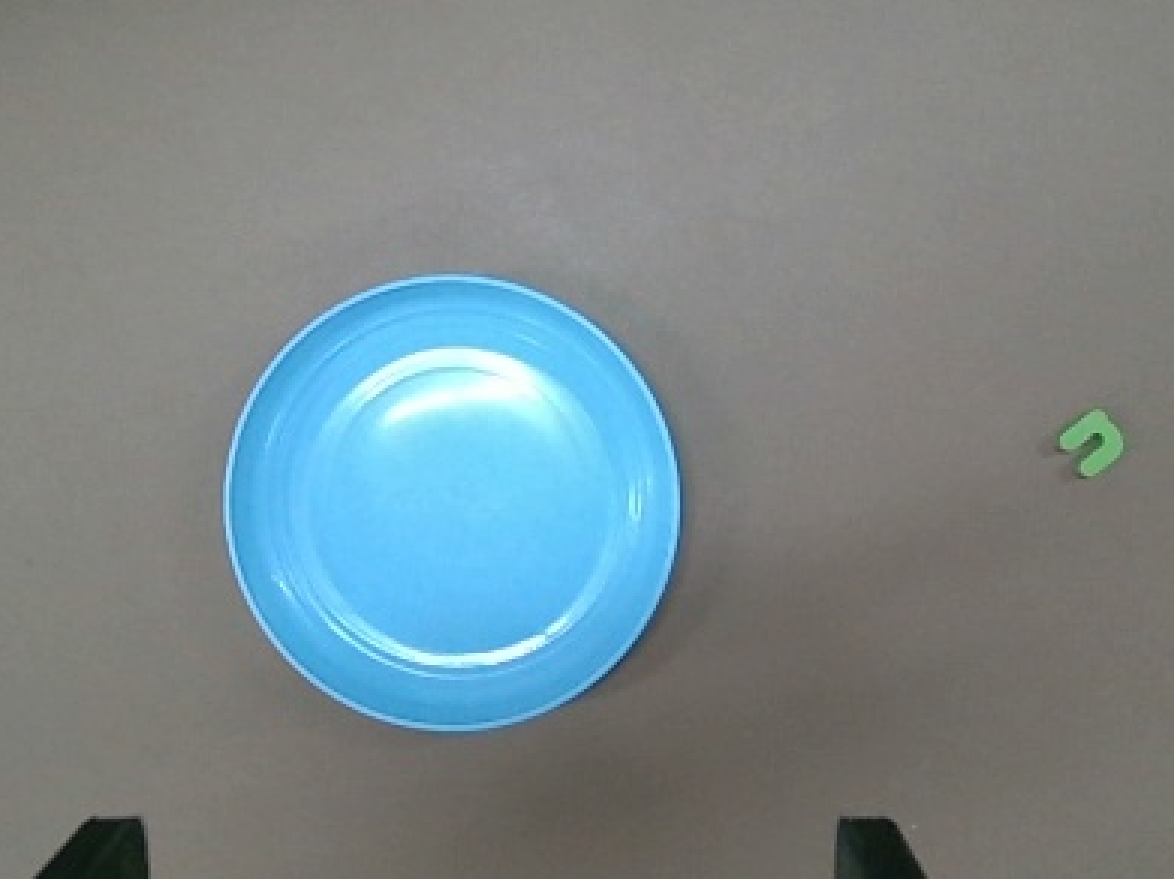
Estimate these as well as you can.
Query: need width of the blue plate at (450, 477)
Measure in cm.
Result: Around 19.7 cm.
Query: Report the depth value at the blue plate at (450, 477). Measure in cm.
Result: Around 52.1 cm.
